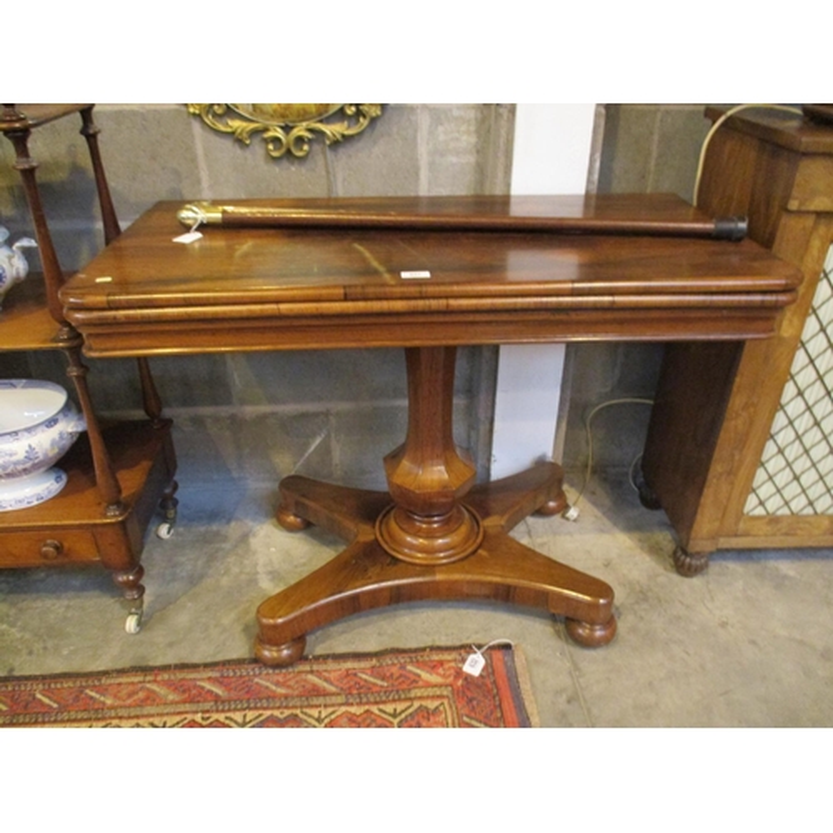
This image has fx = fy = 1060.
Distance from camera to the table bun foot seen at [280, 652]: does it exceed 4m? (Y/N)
N
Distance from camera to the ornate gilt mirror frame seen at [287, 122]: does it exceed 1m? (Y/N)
Y
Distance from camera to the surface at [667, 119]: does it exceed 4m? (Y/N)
N
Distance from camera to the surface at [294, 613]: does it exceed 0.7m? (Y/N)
Y
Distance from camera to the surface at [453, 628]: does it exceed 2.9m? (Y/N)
N
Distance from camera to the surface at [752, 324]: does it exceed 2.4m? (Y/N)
N
